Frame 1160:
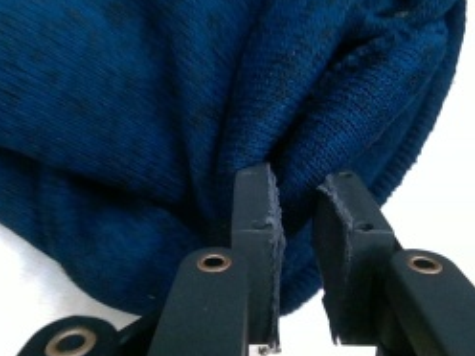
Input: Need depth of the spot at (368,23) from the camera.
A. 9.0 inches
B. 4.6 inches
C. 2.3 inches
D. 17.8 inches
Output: B. 4.6 inches
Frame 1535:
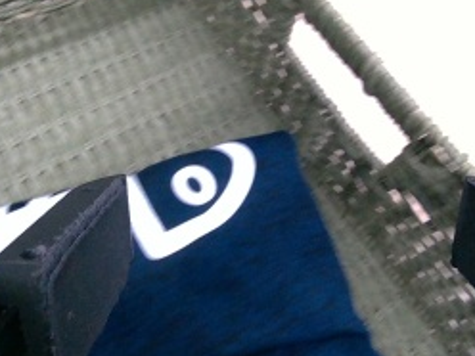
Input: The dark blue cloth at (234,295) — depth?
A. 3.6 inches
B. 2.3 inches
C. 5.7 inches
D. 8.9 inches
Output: D. 8.9 inches
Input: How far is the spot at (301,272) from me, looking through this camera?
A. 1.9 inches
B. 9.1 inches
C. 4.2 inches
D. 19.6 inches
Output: B. 9.1 inches
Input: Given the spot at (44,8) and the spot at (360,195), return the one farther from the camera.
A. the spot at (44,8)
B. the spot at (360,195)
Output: A. the spot at (44,8)
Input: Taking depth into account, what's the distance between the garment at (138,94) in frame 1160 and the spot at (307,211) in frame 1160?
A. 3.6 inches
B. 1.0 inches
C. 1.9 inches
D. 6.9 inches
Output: C. 1.9 inches
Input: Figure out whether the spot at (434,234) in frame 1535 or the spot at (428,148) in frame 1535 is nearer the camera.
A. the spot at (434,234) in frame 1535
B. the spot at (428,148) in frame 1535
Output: B. the spot at (428,148) in frame 1535
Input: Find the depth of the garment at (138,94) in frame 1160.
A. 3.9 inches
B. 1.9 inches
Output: A. 3.9 inches
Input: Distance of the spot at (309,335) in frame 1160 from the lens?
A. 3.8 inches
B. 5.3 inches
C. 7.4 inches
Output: B. 5.3 inches
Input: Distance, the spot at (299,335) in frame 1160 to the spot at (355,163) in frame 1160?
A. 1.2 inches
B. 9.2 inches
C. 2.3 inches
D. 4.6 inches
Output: C. 2.3 inches
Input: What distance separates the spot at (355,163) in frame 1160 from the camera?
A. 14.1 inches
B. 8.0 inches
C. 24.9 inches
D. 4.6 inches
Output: D. 4.6 inches
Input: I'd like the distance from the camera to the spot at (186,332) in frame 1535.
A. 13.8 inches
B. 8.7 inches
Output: B. 8.7 inches
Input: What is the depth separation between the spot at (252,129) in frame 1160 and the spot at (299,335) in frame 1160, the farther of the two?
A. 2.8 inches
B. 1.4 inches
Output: B. 1.4 inches
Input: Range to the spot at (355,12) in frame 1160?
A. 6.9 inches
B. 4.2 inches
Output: B. 4.2 inches
